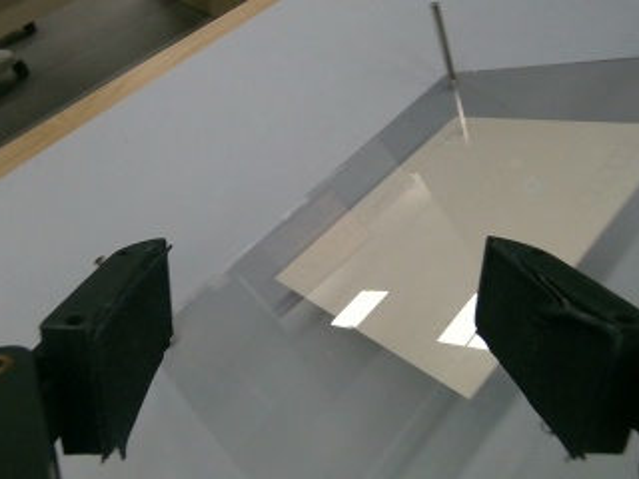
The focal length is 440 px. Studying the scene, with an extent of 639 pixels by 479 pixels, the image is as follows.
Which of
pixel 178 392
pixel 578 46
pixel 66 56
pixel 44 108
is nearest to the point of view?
pixel 178 392

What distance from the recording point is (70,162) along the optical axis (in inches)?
14.15

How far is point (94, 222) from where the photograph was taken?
0.318 m

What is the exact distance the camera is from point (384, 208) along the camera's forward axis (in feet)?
1.008

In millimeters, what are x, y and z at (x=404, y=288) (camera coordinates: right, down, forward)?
(51, 30, 272)

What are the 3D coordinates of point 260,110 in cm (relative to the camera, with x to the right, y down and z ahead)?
(-5.3, -11.4, 38.1)

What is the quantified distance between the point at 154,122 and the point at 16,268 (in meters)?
0.169

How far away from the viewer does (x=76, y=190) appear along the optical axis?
339 millimetres

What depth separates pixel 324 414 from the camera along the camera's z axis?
9.12 inches

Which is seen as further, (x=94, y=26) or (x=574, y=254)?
(x=94, y=26)

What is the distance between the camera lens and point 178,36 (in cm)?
163.0

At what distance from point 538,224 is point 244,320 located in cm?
19.7

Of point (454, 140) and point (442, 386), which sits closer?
point (442, 386)

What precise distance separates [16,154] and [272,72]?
264 millimetres

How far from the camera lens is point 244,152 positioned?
35.1 centimetres

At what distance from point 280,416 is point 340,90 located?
27.8 cm

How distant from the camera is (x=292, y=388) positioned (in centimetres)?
24.0

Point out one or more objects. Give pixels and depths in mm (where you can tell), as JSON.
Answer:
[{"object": "cream sheet", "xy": [496, 200], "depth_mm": 305}, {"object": "clear acrylic plate", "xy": [616, 90]}]
